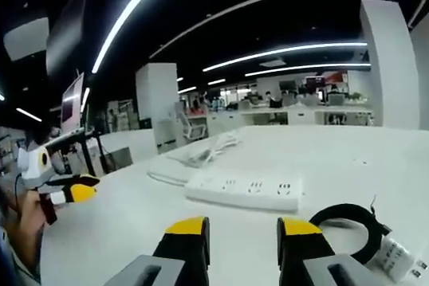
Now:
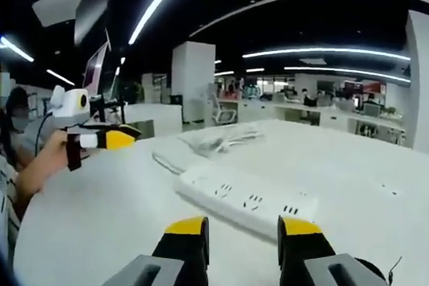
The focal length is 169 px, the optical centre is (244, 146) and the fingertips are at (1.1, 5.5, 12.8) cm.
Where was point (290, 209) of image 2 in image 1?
[284, 185]
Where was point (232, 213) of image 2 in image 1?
[240, 199]
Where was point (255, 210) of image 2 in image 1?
[258, 193]
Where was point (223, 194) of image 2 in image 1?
[230, 188]
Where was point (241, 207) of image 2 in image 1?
[247, 193]
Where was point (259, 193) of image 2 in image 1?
[258, 180]
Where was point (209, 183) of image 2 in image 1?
[215, 183]
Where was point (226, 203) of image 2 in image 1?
[234, 193]
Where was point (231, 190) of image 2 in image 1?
[235, 183]
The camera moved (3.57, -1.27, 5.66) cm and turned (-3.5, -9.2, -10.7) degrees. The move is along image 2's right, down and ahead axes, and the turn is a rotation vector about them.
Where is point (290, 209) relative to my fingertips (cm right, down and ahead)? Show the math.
Match in image 1: (284, 185)
Lens distortion: too large to triangulate
Depth by eye ~ 16.9 cm
Right of the camera ~ 5.0 cm
Down from the camera ~ 6.8 cm
From the fingertips = (right, down, depth) - fingertips = (5.0, 6.8, 16.9) - (1.1, 5.5, 12.8) = (3.9, 1.3, 4.1) cm
Is that point where the fingertips would close? no
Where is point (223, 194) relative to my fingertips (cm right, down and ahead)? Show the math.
Match in image 1: (230, 188)
Lens distortion: small
With the camera's turn undone = (230, 188) rotated by (3.5, 9.2, 10.7) degrees = (251, 176)
Disparity in x = 251 - 223 = 28 px
Pixels from centre = 251 - 244 = 7 px
Depth = (focal length * move right - pixels from centre * move ahead) / disparity = (169 * 3.57 - 7 * 5.66) / 28 = (603.33 - 39.62) / 28 = 563.71 / 28 = 20.1 cm
Right of the camera ~ -2.5 cm
Down from the camera ~ 5.9 cm
From the fingertips = (right, down, depth) - fingertips = (-2.5, 5.9, 20.1) - (1.1, 5.5, 12.8) = (-3.6, 0.4, 7.3) cm
Is that point where the fingertips would close? no
